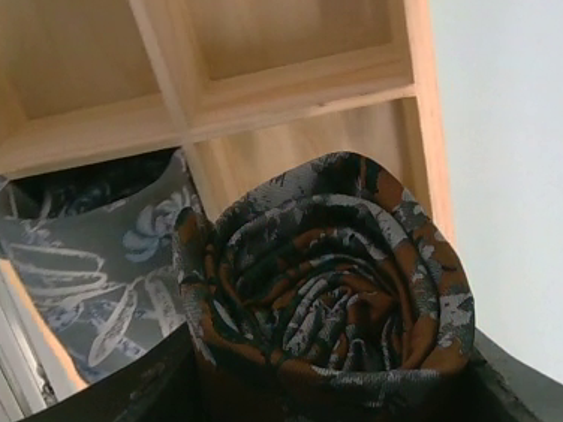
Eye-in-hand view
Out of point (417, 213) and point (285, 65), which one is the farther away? point (285, 65)
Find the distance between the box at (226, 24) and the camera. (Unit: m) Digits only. 0.218
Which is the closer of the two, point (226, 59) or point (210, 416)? point (210, 416)
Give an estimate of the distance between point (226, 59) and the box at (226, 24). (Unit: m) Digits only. 0.012
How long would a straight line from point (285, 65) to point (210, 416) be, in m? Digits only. 0.147
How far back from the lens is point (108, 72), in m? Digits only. 0.228
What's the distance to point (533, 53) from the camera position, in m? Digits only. 0.219
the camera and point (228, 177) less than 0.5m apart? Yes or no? Yes.
